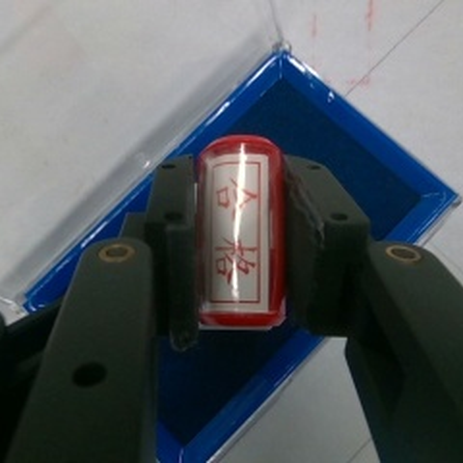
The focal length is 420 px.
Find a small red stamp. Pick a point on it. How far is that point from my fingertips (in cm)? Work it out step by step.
Where the fingertips would meet: pixel (227, 213), depth ≈ 10.8 cm
Small red stamp: pixel (238, 236), depth ≈ 10.2 cm
Forward = object depth - fingertip depth = 10.2 - 10.8 = -0.6 cm
Right of the fingertips ≈ 0.3 cm
Down from the fingertips ≈ 0.6 cm
Straight-line distance = √(forward² + right² + down²) = √((-0.6)² + 0.3² + 0.6²) = 0.9 cm
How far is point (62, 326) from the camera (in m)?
0.062
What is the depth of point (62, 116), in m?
0.174
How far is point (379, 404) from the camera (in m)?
0.073
